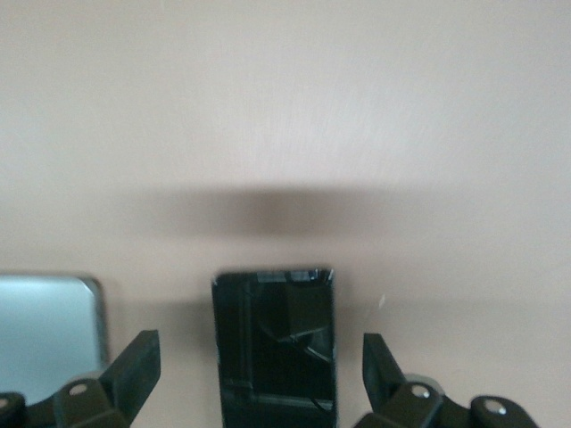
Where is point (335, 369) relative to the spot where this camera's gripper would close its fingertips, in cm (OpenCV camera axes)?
(4.0, 3.5, 4.8)

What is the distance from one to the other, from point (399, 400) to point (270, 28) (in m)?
0.196

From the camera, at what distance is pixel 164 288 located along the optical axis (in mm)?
222

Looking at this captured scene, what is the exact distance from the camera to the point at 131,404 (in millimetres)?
122

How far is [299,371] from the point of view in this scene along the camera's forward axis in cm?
21.1

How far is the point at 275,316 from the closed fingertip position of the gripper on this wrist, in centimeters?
4.5

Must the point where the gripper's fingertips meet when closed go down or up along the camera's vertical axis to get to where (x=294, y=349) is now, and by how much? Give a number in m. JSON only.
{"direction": "down", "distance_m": 0.022}

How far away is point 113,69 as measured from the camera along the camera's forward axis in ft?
0.687

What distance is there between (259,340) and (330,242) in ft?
0.244

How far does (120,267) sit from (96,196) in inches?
1.90

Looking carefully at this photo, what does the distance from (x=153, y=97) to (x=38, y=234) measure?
117 mm

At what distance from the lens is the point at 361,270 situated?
21.2 cm

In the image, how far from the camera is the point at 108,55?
20.9 centimetres

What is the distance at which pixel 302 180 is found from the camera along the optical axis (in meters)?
0.209

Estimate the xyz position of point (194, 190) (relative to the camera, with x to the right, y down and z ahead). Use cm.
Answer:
(-5.8, -1.6, 21.4)

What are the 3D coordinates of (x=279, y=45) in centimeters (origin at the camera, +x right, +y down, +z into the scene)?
(-0.5, -9.9, 20.1)

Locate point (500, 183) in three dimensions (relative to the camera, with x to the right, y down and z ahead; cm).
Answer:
(12.5, -1.9, 20.0)

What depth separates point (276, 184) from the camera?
0.210m

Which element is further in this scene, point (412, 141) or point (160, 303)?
point (160, 303)

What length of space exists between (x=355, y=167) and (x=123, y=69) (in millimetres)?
153

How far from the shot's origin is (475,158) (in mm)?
200

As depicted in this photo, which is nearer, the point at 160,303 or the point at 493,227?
the point at 493,227

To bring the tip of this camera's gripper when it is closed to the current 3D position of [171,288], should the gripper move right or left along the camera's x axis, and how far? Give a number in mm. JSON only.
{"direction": "left", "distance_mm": 64}

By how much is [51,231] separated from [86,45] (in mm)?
119
